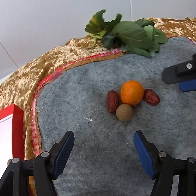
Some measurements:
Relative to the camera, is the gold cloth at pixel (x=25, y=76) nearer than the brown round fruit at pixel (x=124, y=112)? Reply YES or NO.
NO
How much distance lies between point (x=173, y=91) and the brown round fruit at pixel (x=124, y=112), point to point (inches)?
3.5 in
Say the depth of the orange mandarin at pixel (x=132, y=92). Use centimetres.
13.3 cm
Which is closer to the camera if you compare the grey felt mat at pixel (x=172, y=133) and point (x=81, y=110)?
The grey felt mat at pixel (x=172, y=133)
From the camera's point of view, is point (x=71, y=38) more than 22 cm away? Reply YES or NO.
YES
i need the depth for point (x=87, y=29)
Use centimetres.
16.7 cm
